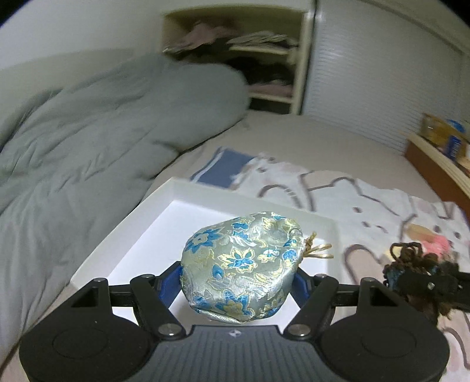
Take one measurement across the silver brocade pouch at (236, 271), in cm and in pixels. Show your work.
Actual size: about 7.5 cm
Edges: (181, 284), (301, 256)
Apparent size = sqrt((301 - 181)^2 + (284 - 256)^2) = 123 px
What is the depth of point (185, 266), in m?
0.129
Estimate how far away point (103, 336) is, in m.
0.050
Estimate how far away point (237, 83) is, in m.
0.894
